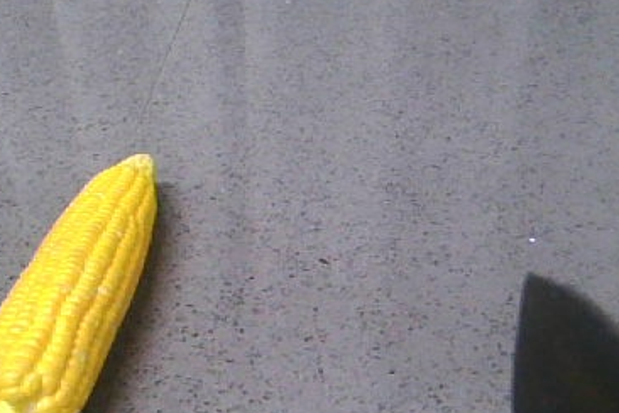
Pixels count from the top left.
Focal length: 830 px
<question>Before grasping the corn, does the gripper need to go left?</question>
<answer>Yes.</answer>
<question>how much further does the gripper need to advance to be level with the corn</question>
<answer>About 0.173 meters.</answer>
